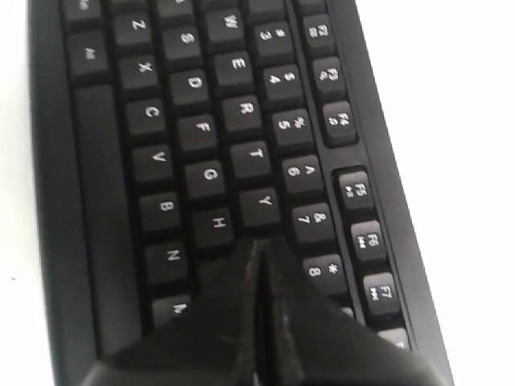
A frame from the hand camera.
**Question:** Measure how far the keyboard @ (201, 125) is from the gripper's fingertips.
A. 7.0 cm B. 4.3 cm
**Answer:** A. 7.0 cm

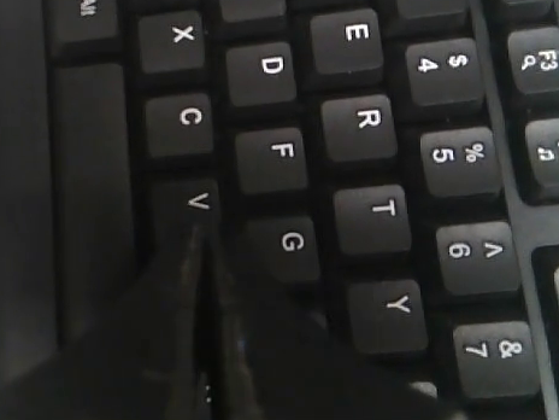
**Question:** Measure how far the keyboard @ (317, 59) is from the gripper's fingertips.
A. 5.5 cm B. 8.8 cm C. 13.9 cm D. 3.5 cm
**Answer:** A. 5.5 cm

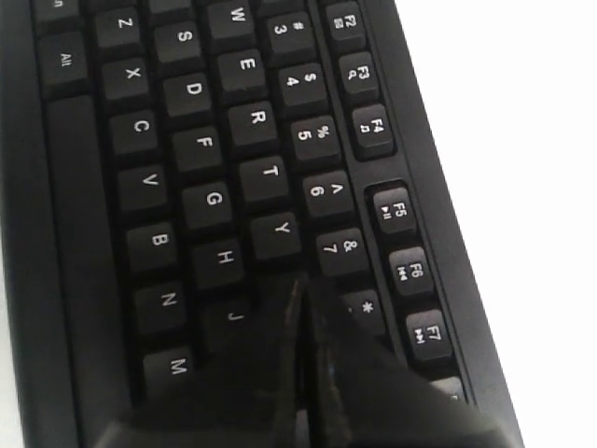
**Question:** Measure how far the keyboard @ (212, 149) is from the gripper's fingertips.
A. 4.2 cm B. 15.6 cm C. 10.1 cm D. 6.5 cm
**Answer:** D. 6.5 cm

